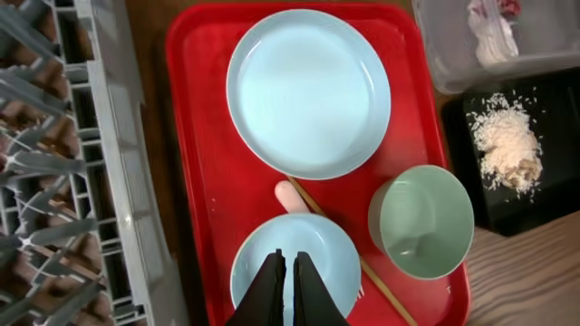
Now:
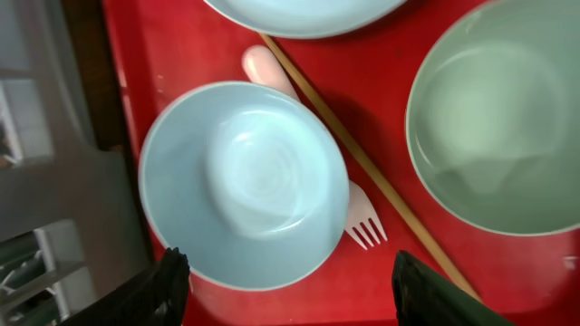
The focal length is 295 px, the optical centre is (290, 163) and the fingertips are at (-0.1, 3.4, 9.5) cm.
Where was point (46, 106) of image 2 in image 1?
[155, 234]
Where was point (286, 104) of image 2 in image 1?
[311, 218]
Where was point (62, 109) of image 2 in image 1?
[159, 233]
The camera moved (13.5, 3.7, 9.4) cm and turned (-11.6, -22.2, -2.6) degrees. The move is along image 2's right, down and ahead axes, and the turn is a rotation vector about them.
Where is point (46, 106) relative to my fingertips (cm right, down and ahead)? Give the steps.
Same point in image 1: (155, 234)
Lens distortion: small
With the camera's turn undone = (155, 234) rotated by (11.6, 22.2, 2.6) degrees = (278, 166)
Shift in x = 278 − 46 = 232 px
Pixels from centre = 278 − 290 = -12 px
Depth = (focal length × move right − pixels from centre × move ahead) ÷ shift = (295 × 13.5 − (-12) × 9.4) ÷ 232 = (3982.5 − (-112.8)) ÷ 232 = 4095.3 ÷ 232 = 17.7 cm
Right of the camera ≈ -14.9 cm
Down from the camera ≈ -3.5 cm
Offset = (right, down, depth) − fingertips = (-14.9, -3.5, 17.7) − (-0.1, 3.4, 9.5) = (-14.8, -6.9, 8.2) cm
Between the fingers? no
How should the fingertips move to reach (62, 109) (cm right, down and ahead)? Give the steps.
Same point in image 1: (159, 233)
Lens distortion: small
With the camera's turn undone = (159, 233) rotated by (11.6, 22.2, 2.6) degrees = (281, 165)
Shift in x = 281 − 62 = 219 px
Pixels from centre = 281 − 290 = -9 px
Depth = (focal length × move right − pixels from centre × move ahead) ÷ shift = (295 × 13.5 − (-9) × 9.4) ÷ 219 = (3982.5 − (-84.6)) ÷ 219 = 4067.1 ÷ 219 = 18.6 cm
Right of the camera ≈ -14.6 cm
Down from the camera ≈ -3.5 cm
Offset = (right, down, depth) − fingertips = (-14.6, -3.5, 18.6) − (-0.1, 3.4, 9.5) = (-14.5, -6.9, 9.1) cm
Between the fingers? no
